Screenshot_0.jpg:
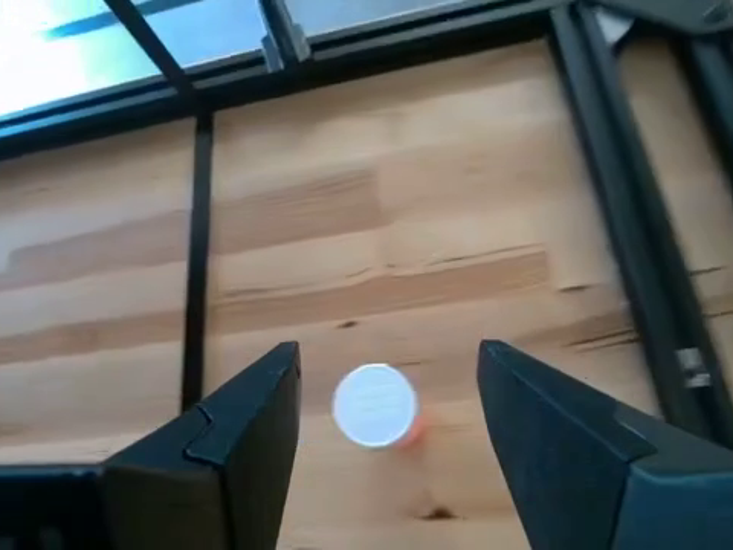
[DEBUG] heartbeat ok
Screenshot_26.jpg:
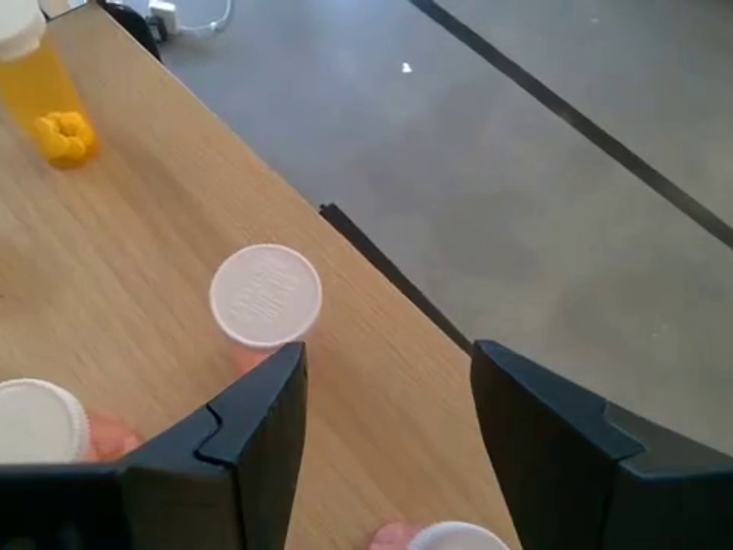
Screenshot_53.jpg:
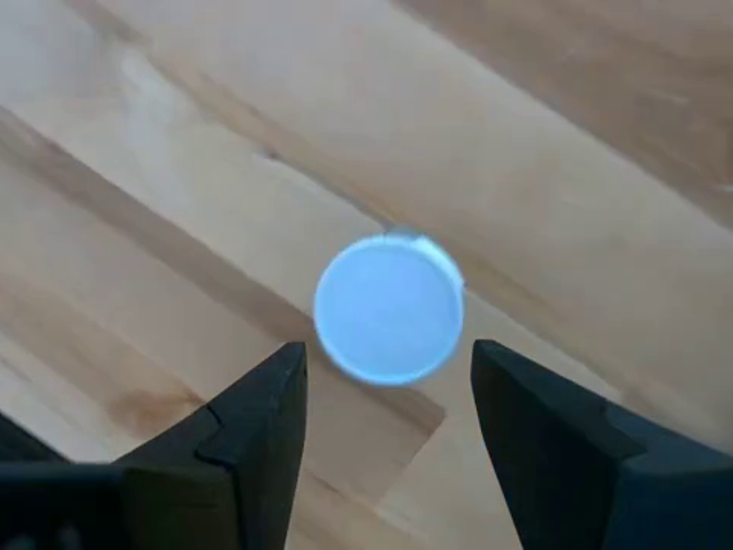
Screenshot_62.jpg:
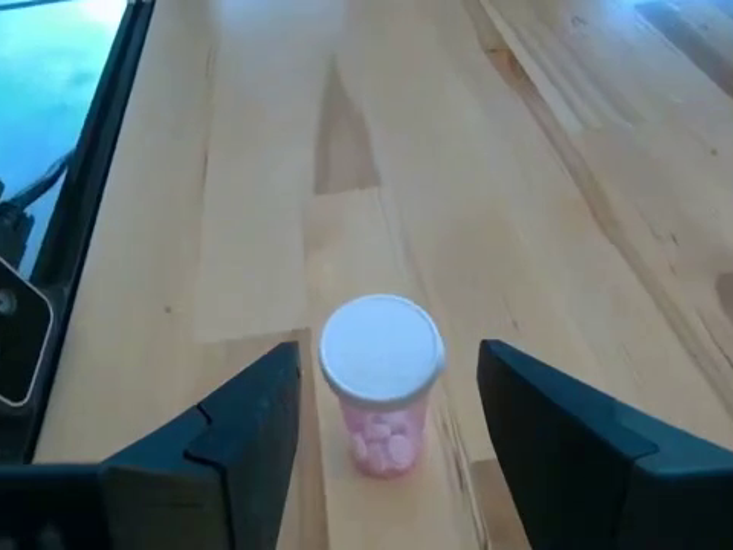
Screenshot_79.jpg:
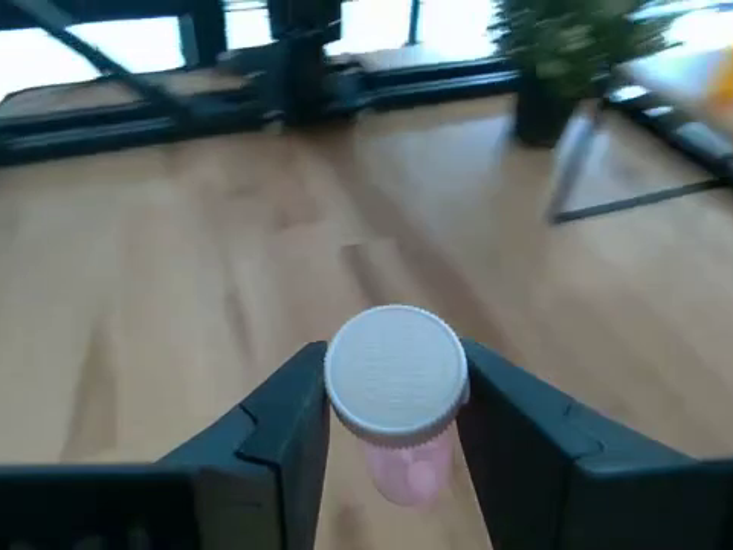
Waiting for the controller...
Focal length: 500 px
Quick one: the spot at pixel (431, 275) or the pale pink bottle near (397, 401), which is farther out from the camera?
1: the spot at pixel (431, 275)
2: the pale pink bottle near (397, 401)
1
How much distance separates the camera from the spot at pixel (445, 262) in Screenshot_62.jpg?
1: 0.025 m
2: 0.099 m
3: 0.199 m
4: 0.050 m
3
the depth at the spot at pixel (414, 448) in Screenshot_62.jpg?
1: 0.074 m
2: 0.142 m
2
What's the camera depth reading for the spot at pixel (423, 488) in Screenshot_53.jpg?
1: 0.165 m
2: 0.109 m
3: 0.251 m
1
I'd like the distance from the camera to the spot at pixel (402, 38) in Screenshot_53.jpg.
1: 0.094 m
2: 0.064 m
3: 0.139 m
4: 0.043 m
3
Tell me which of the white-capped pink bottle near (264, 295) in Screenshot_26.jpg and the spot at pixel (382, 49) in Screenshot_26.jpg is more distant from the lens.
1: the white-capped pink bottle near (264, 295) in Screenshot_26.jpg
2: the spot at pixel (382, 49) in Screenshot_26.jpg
2
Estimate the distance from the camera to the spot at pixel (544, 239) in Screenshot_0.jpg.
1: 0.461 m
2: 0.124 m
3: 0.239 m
3
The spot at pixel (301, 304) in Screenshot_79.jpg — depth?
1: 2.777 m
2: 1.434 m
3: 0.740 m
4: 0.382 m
4
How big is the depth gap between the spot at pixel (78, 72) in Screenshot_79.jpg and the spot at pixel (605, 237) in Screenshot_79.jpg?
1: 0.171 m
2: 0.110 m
1
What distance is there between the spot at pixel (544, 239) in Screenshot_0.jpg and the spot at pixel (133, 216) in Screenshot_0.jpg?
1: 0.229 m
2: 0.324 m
1
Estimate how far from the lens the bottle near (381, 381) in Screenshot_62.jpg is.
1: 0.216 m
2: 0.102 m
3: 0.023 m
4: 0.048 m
2
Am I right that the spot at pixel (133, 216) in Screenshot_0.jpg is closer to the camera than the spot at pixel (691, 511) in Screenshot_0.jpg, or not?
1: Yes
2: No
2
